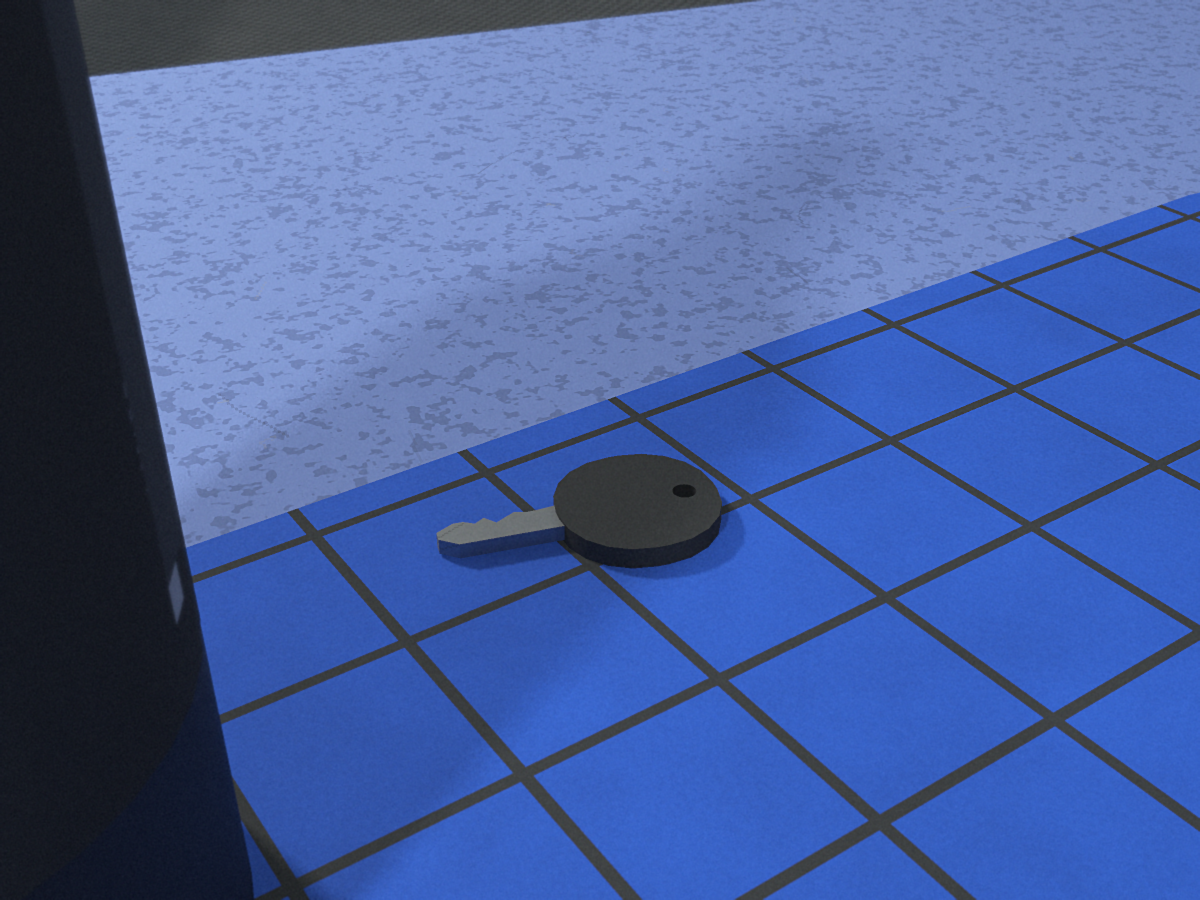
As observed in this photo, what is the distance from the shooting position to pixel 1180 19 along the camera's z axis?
48.9 cm

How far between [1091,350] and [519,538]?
13.0cm

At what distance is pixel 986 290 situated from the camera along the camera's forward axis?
1.003 feet

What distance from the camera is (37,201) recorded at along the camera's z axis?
103 millimetres

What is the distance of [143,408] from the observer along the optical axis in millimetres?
126

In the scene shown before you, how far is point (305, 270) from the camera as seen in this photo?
12.64 inches

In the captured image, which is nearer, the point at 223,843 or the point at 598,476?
the point at 223,843

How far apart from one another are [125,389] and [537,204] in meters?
0.241

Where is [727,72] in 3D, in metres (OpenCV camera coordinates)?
(0.040, -0.119, 0.442)

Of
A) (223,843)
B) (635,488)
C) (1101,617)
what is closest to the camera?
(223,843)

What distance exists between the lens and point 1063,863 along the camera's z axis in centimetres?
17.1

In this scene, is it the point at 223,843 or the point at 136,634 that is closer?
the point at 136,634

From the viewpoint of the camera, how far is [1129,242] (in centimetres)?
32.6

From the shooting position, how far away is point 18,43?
9.9cm

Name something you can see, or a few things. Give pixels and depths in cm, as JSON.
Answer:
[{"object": "key", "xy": [609, 515], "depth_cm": 22.8}]

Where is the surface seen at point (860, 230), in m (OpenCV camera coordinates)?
(0.063, -0.053, 0.338)

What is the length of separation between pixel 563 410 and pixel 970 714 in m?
0.103

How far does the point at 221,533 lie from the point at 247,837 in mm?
70
